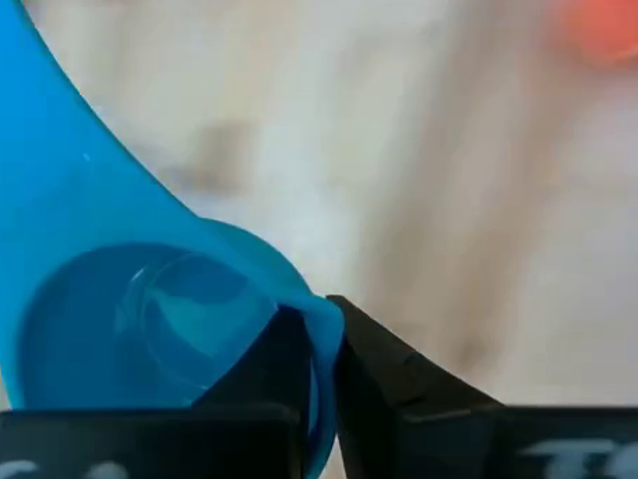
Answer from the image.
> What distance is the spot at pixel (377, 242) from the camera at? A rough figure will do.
26 cm.
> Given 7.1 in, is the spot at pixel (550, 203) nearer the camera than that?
No.
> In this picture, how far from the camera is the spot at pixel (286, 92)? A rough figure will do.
27 cm.
